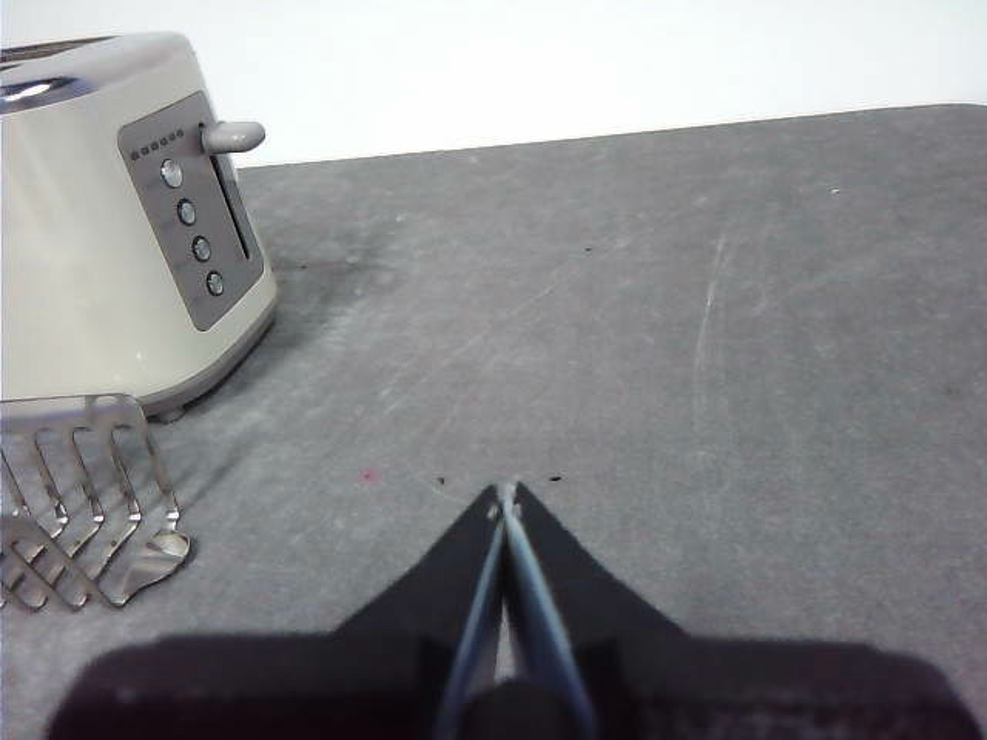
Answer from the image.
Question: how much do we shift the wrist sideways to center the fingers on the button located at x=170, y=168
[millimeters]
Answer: 169 mm to the left

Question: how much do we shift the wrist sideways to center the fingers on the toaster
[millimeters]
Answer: 179 mm to the left

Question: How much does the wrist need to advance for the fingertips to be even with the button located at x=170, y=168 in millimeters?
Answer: 260 mm

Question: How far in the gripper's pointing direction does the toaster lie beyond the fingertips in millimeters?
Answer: 231 mm

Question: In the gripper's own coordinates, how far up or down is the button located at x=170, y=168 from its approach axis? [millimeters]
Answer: 38 mm up

